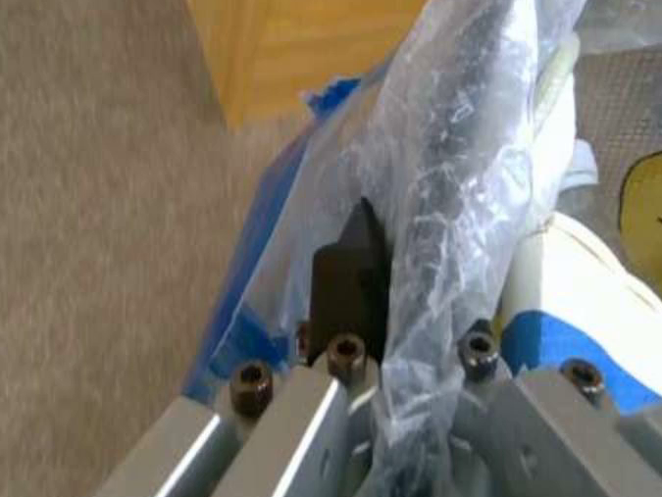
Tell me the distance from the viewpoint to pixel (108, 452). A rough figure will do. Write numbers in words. three hundred forty-one millimetres
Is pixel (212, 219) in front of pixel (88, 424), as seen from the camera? no
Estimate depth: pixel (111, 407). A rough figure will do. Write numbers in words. three hundred fifty-one millimetres
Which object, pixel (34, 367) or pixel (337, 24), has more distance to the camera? pixel (337, 24)
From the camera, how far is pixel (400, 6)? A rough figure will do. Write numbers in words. four hundred forty-four millimetres
